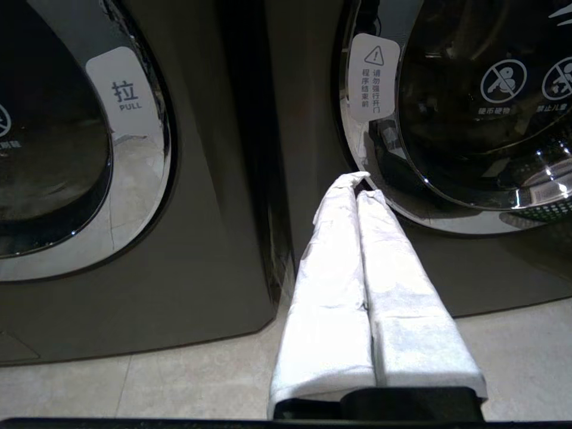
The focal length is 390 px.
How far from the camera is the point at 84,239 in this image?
57.9cm

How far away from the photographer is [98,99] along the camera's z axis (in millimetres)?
446

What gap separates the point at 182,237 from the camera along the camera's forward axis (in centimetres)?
61.1

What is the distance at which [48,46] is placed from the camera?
0.41m

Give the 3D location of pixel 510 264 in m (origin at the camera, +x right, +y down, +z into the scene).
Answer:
(0.421, 0.093, 0.684)

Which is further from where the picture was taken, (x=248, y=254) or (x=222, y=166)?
(x=248, y=254)

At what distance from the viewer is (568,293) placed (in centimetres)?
79.3

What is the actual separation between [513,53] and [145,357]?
2.793ft

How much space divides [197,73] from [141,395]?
645mm

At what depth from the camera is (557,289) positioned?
77.2 centimetres

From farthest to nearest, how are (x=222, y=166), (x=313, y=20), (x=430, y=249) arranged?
1. (x=430, y=249)
2. (x=222, y=166)
3. (x=313, y=20)

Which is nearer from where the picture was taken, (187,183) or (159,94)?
(159,94)

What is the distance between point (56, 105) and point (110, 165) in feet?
0.28

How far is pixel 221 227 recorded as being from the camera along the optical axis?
60.8 centimetres

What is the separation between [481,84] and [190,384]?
0.74 meters

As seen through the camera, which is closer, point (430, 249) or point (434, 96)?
point (434, 96)

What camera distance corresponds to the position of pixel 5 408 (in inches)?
31.28

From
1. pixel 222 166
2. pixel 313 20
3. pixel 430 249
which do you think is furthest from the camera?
pixel 430 249

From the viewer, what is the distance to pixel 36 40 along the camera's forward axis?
1.333 ft

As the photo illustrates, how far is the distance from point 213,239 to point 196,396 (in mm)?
355

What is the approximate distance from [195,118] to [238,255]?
0.856 feet

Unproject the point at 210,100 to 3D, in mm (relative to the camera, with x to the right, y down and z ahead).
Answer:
(-90, -136, 471)

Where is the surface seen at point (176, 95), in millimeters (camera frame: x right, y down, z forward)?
(-126, -137, 456)
